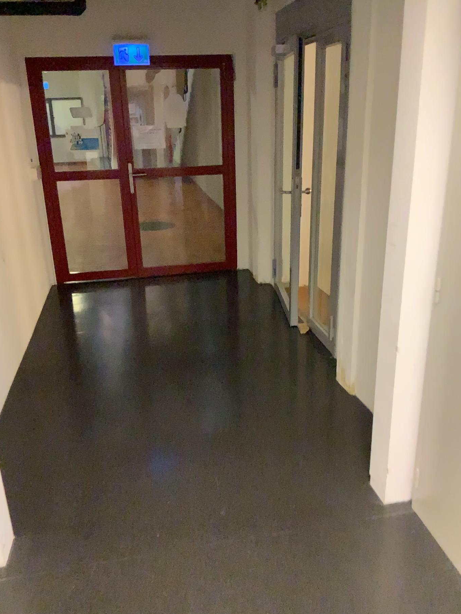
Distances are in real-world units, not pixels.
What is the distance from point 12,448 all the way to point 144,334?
1.57m

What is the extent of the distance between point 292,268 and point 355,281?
1513mm

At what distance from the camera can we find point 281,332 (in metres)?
4.11

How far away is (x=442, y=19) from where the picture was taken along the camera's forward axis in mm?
1687

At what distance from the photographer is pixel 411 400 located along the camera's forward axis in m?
2.08

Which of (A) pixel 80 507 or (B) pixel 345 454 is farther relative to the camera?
(B) pixel 345 454

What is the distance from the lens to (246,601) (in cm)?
185

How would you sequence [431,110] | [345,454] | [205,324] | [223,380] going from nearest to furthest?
[431,110], [345,454], [223,380], [205,324]

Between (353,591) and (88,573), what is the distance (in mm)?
942

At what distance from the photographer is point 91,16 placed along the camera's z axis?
13.7ft

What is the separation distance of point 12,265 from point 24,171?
820mm

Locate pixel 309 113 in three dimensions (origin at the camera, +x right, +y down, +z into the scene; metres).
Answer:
(0.56, -1.37, 3.82)

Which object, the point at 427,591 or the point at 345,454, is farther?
the point at 345,454

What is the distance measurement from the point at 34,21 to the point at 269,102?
6.30 ft

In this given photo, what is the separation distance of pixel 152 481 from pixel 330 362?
1.65 metres

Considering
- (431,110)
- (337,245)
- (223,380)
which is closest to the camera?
(431,110)

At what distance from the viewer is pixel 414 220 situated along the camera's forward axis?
1.91 metres

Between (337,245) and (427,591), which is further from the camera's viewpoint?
(337,245)

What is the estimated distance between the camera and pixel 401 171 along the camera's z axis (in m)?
1.86

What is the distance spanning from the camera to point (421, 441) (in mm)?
2106

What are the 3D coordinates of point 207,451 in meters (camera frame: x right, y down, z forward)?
(-0.11, 0.71, 2.68)

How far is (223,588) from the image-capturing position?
1898mm

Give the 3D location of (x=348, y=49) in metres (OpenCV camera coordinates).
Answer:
(0.63, -1.37, 2.87)
